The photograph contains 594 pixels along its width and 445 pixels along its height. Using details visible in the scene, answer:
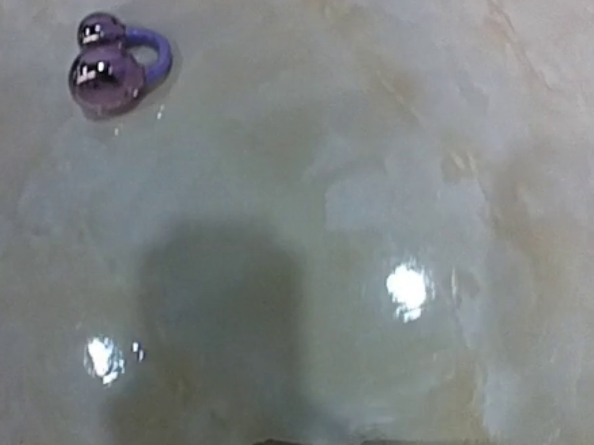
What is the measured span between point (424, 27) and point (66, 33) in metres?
0.101

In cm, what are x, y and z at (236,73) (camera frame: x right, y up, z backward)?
(-1.5, 3.7, -11.1)

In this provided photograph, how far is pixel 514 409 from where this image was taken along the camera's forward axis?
94 mm

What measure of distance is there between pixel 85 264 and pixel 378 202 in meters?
0.072

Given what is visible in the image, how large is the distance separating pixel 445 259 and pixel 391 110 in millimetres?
37

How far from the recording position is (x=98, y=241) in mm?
106

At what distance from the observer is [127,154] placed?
0.357 ft

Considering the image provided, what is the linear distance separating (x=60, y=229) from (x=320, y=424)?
0.079 meters

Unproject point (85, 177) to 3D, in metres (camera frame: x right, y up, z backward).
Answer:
(-0.053, 0.012, -0.108)

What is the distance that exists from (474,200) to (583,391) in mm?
56

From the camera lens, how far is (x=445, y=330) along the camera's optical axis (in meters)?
0.098

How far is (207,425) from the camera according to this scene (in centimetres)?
9.7

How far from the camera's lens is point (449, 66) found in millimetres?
109

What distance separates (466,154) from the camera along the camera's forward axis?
0.105m

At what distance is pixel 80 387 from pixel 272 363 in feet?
0.159

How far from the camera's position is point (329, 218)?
0.104m

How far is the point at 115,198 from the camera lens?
0.107 metres

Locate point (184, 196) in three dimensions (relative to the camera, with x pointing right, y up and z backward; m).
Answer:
(-0.026, 0.006, -0.106)
